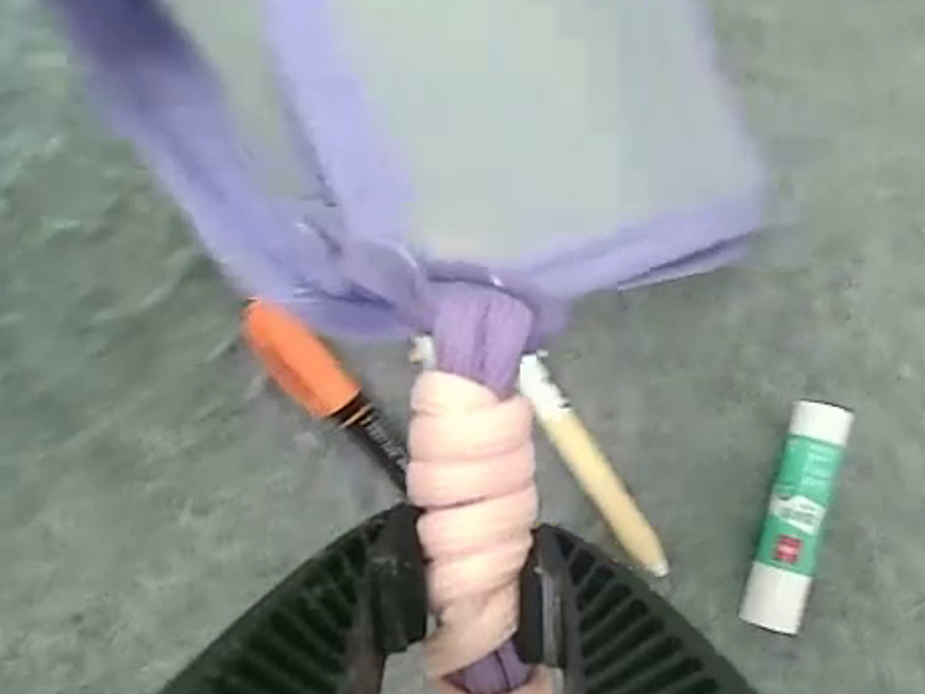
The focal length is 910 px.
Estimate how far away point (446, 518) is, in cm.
12.4
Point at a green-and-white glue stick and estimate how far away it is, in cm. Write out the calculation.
Pixel: (796, 514)
Edge pixels: (767, 630), (824, 402)
Size in the image = sqrt((824 - 767)^2 + (630 - 402)^2) = 235 px
Physical size: about 8.3 cm
Distance from the camera = focal length * physical size / size in the image = 910 * 8.3 / 235 = 32.1 cm
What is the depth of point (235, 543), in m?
0.282
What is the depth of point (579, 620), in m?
0.110
